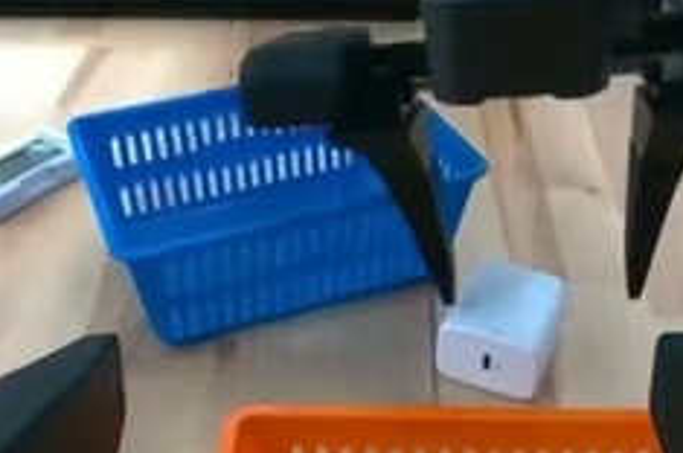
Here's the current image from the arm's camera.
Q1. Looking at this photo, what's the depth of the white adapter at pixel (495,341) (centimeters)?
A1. approx. 33.9 centimeters

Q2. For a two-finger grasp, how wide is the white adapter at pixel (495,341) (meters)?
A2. approx. 0.038 meters

